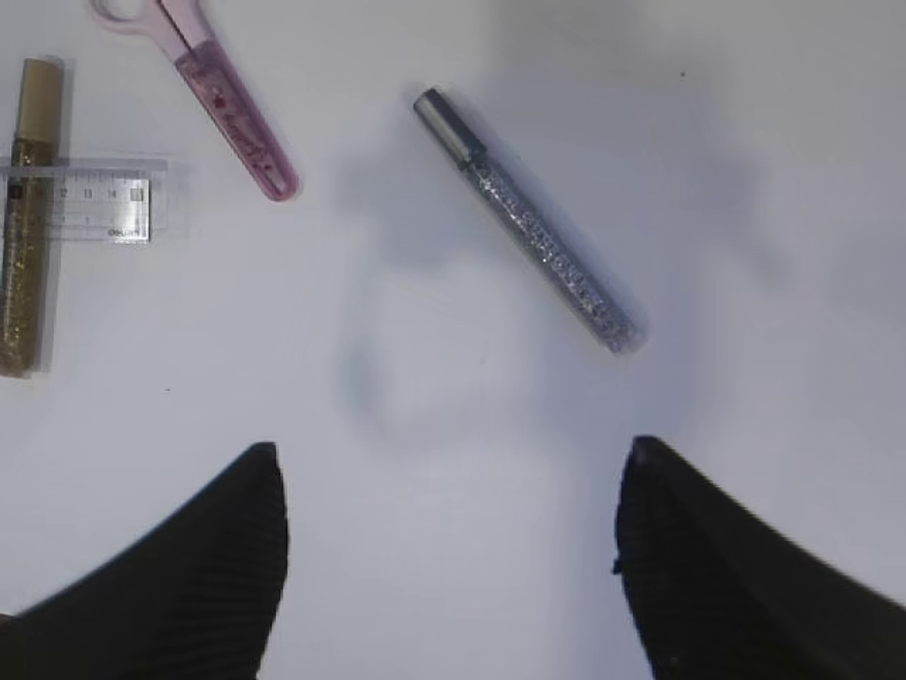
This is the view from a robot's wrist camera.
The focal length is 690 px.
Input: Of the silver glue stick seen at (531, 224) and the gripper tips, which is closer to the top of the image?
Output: the silver glue stick seen at (531, 224)
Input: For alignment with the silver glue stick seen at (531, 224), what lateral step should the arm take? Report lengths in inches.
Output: 1.4in to the right
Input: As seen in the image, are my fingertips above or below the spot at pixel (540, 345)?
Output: below
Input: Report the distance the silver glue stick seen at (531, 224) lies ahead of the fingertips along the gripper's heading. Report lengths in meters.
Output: 0.162m
